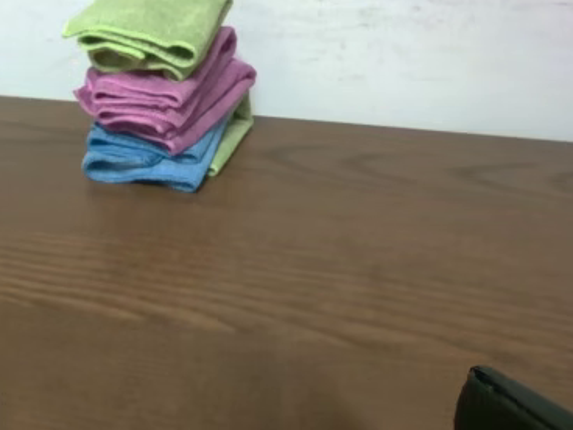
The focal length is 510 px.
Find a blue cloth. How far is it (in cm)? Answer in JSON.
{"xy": [122, 159], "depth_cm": 46.1}
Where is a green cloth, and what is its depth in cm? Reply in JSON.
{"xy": [147, 27], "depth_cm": 41.6}
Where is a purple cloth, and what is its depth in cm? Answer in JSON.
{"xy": [144, 105], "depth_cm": 43.6}
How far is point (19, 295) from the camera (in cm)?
35.0
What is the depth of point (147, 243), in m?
0.401
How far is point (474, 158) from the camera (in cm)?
54.1
